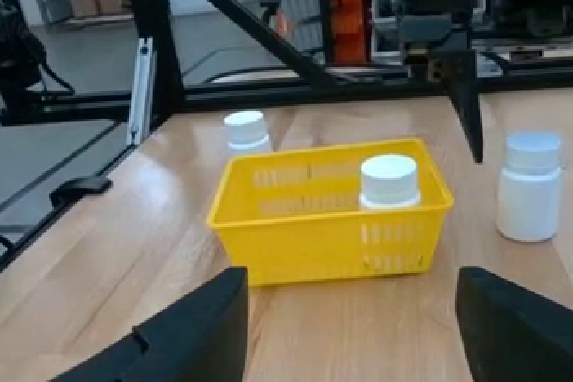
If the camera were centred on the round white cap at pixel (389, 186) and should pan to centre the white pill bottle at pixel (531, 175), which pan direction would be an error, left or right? left
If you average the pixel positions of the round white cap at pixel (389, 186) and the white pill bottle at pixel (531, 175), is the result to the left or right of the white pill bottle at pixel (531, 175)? left
